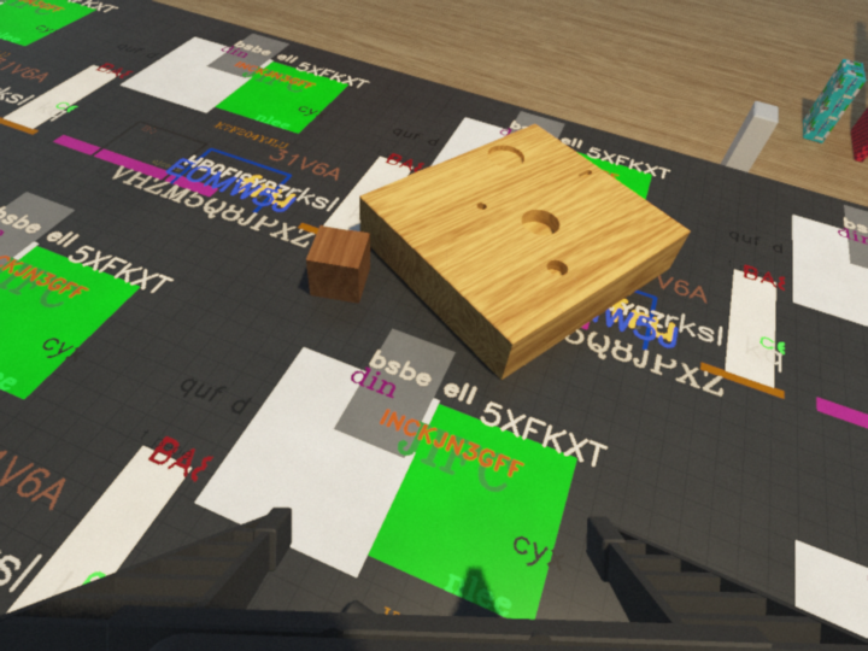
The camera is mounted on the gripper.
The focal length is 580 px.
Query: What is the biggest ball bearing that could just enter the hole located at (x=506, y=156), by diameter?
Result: 2.5 cm.
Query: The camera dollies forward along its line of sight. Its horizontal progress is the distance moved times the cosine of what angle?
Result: 51°.
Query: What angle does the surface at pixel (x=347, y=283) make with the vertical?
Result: 0°.
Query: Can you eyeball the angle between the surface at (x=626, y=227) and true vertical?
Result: 90°.
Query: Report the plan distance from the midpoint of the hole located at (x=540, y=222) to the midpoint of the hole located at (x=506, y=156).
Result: 6.5 cm.
